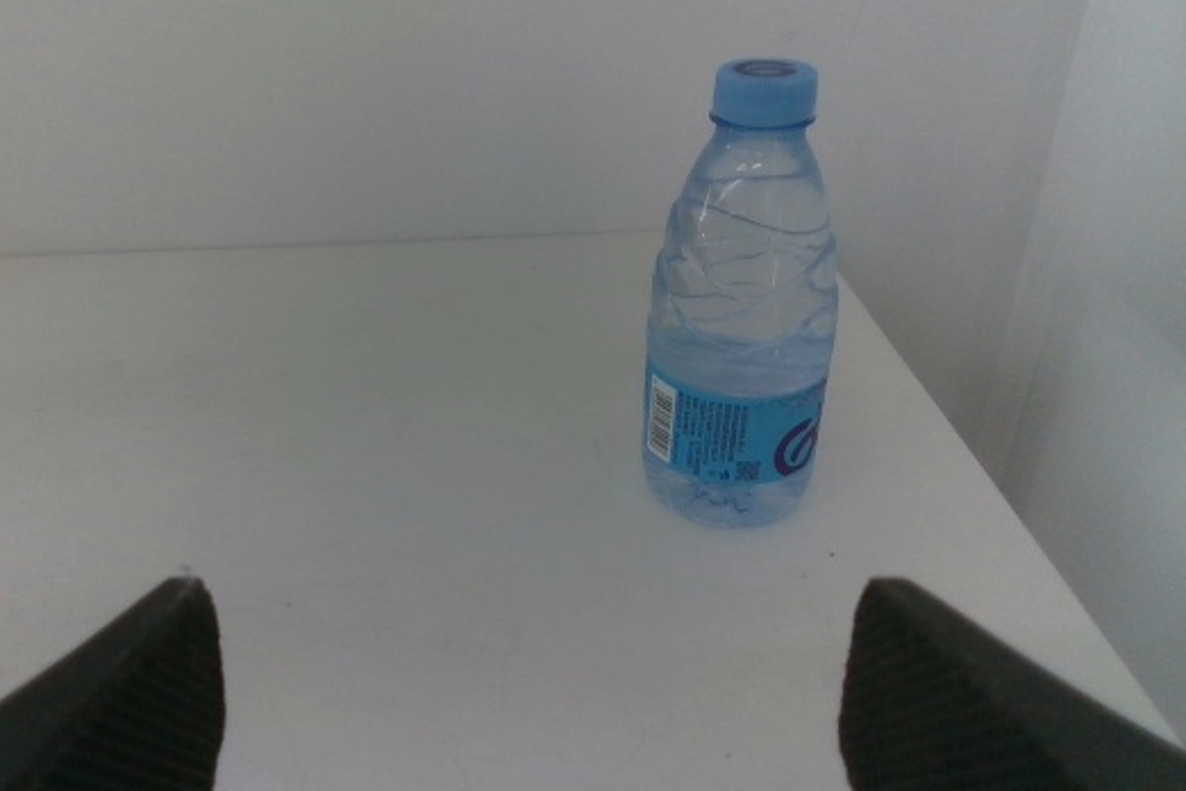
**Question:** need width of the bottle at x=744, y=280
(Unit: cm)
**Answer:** 6.3 cm.

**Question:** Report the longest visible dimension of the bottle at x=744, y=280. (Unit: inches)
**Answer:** 6.6 in.

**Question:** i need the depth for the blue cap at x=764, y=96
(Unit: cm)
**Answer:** 31.1 cm.

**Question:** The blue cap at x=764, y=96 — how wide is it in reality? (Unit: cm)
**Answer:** 3.0 cm.

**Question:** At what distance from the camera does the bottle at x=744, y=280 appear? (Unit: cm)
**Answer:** 34.1 cm.

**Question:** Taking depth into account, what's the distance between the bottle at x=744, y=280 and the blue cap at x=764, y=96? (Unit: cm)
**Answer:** 6.1 cm.

